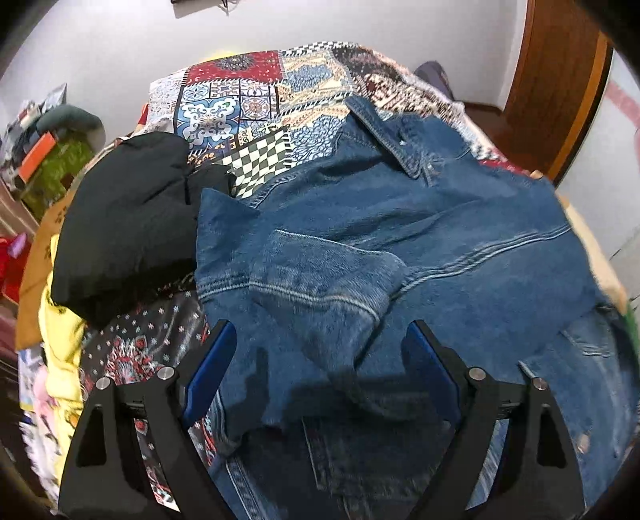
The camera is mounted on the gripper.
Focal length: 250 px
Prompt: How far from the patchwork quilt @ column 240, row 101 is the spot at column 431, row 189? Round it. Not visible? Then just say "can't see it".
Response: 42 centimeters.

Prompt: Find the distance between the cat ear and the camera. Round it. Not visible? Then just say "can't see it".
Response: can't see it

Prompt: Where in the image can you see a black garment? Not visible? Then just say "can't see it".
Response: column 127, row 224

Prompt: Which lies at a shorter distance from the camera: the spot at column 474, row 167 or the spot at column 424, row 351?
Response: The spot at column 424, row 351.

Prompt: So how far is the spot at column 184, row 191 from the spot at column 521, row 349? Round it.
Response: 35 centimeters.

